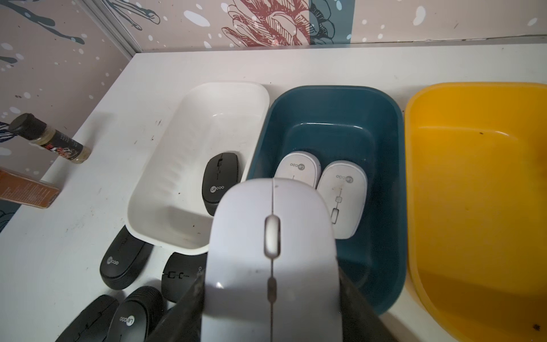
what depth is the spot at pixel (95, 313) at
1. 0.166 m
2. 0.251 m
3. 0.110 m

2

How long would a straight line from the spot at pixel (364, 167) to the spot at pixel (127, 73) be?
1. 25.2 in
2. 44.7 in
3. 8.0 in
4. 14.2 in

1

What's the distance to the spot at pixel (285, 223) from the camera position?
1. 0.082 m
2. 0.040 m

1

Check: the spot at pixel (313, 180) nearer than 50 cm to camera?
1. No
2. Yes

2

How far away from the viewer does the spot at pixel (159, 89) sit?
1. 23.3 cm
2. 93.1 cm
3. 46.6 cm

3

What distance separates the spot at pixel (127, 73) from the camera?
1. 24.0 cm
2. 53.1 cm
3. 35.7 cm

2

